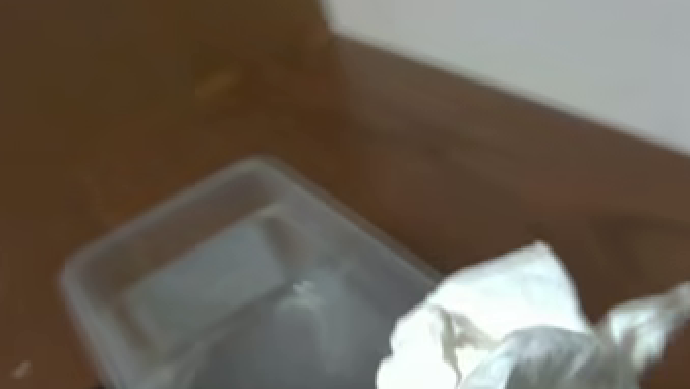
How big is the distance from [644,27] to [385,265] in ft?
0.917

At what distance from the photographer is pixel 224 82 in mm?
816

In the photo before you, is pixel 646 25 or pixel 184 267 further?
pixel 646 25

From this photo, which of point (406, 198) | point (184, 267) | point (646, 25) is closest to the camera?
point (184, 267)

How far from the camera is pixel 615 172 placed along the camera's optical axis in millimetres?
481

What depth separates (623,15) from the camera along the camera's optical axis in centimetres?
46.7

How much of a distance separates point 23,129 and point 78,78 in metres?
0.074

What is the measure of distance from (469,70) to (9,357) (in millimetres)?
464

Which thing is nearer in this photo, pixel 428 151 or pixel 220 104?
pixel 428 151

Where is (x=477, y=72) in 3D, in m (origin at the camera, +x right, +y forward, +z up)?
(0.132, 0.653, 0.121)

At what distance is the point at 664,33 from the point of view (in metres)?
0.441

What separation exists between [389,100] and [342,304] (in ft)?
0.993

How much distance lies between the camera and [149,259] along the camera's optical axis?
40.6 centimetres

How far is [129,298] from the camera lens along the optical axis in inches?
15.99

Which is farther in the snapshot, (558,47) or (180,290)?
(558,47)

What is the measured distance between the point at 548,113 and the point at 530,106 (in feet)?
0.068

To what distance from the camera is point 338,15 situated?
83.8 cm

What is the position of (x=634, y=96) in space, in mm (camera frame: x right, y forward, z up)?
(224, 491, 77)

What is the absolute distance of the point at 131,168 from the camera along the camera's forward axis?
71.3cm

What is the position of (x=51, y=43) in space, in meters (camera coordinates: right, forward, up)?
(-0.283, 0.715, 0.146)

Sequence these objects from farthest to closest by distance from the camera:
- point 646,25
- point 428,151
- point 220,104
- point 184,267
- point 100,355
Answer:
point 220,104 > point 428,151 > point 646,25 > point 184,267 > point 100,355

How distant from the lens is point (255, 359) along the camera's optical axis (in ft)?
1.407

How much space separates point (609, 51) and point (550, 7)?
64 mm
